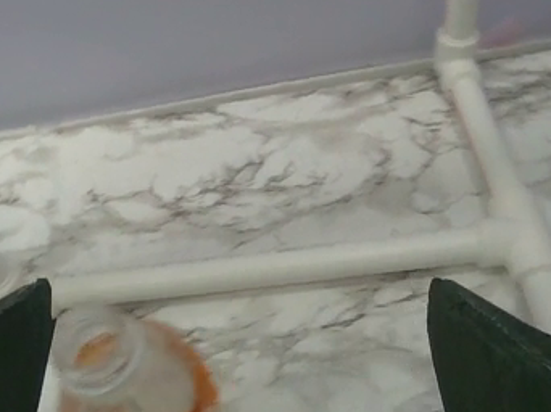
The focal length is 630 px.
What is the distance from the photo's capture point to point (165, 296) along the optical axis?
0.45 m

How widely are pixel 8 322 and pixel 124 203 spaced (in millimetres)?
403

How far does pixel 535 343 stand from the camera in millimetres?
101

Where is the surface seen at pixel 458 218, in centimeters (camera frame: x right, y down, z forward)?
(13.7, 0.9, 47.6)

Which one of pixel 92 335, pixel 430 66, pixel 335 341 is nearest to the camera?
pixel 92 335

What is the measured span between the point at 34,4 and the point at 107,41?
0.06 meters

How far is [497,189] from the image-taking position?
45.8 cm

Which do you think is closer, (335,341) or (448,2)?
(335,341)

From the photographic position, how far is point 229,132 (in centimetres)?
55.4

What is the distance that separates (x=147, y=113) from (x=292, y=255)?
22.5cm

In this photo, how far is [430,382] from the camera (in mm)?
404

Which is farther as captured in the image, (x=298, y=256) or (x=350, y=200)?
(x=350, y=200)

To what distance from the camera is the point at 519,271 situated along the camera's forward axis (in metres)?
0.42

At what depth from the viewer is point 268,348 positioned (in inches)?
16.91

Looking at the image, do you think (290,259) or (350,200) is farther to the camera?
(350,200)

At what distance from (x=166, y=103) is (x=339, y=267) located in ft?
0.82

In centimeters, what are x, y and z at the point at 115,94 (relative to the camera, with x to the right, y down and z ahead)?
(-14.8, -10.3, 58.1)

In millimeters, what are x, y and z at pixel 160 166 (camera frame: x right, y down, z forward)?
(-99, -34, 539)

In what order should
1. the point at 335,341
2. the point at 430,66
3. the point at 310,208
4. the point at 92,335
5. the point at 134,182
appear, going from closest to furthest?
the point at 92,335, the point at 335,341, the point at 310,208, the point at 134,182, the point at 430,66

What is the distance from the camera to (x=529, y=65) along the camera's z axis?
565 mm

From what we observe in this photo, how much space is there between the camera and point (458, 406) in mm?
124

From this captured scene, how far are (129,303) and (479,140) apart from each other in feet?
0.96

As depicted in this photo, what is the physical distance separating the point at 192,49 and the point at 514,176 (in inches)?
11.30
